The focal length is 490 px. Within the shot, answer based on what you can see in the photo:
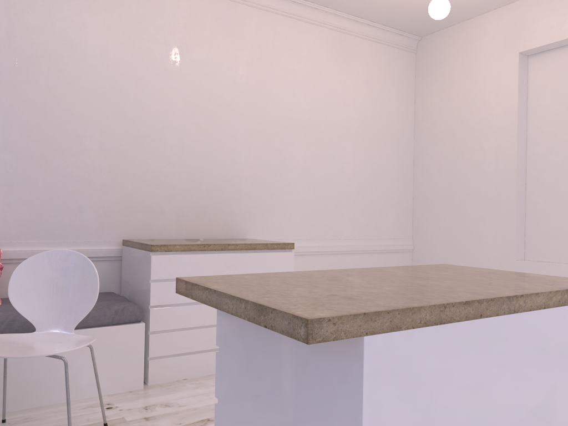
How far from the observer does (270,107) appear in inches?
166

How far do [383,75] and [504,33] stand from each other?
1.14 metres

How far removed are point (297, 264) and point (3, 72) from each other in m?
2.64

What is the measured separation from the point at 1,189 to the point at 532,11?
4283 millimetres

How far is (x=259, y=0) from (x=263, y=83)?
0.69 meters

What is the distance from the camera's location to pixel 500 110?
14.3 ft

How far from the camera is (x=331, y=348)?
1019 millimetres

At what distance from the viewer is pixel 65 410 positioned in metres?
2.54

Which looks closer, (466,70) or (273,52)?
(273,52)

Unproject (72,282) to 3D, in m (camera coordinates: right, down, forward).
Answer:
(-1.03, 0.34, 2.40)

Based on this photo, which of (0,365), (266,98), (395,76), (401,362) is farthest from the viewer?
(395,76)

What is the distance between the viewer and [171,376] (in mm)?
3021

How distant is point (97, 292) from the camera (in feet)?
7.63

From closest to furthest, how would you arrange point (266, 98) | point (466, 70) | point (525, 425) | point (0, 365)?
1. point (525, 425)
2. point (0, 365)
3. point (266, 98)
4. point (466, 70)

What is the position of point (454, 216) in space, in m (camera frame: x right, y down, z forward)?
(1.64, 0.03, 4.73)

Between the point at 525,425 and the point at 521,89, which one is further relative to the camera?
the point at 521,89

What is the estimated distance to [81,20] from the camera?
3.39 meters

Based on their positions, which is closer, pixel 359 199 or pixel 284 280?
pixel 284 280

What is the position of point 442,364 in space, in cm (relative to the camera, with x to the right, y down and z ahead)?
(34, 33, 106)

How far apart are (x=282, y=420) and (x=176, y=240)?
2482mm

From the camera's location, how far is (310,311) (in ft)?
3.08

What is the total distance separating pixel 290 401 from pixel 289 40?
3726mm

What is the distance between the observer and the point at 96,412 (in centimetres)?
252
